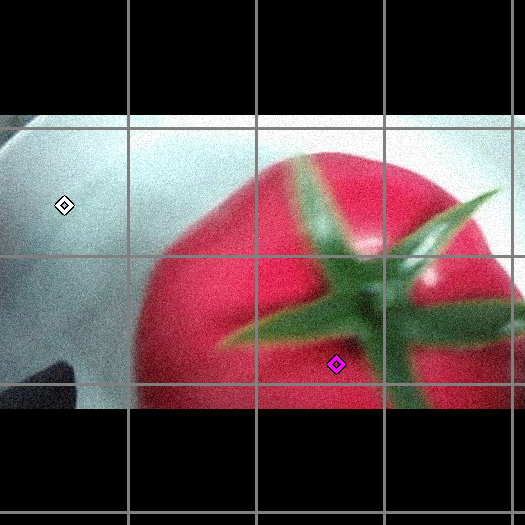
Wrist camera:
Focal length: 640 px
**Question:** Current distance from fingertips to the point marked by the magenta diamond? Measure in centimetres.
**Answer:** 2.6

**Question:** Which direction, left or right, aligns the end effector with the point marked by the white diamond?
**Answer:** left

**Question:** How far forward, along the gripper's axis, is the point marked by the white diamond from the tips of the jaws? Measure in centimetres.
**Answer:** 4.9

